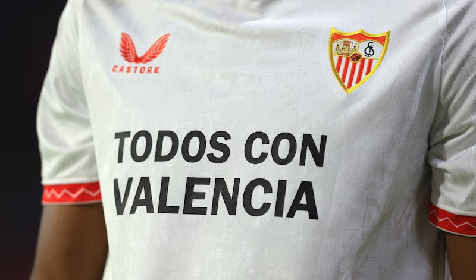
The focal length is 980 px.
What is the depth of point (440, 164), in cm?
120.2
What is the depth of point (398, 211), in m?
1.223
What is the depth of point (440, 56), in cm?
119.1
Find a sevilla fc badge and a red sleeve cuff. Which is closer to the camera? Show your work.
Sevilla fc badge: pixel (356, 56), depth: about 121.9 cm
Red sleeve cuff: pixel (71, 193), depth: about 138.8 cm
Compare the depths: 121.9 < 138.8
Answer: sevilla fc badge
